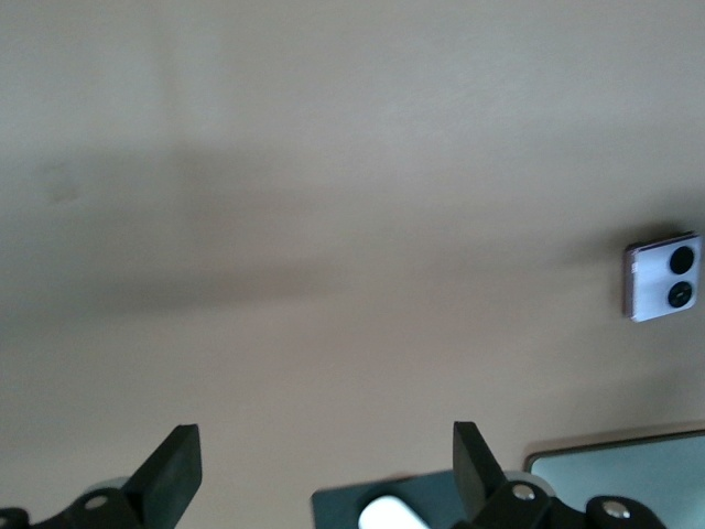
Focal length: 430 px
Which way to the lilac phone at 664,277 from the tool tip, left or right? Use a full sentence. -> Relative to the gripper, the lilac phone at 664,277 is on the right.
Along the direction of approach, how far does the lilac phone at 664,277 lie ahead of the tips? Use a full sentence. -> The forward distance from the fingertips along the gripper's pointing direction to the lilac phone at 664,277 is 11.2 in.
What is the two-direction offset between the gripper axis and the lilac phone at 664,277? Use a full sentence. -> The in-plane displacement from the gripper axis to the lilac phone at 664,277 amounts to 13.2 in right and 1.1 in up.
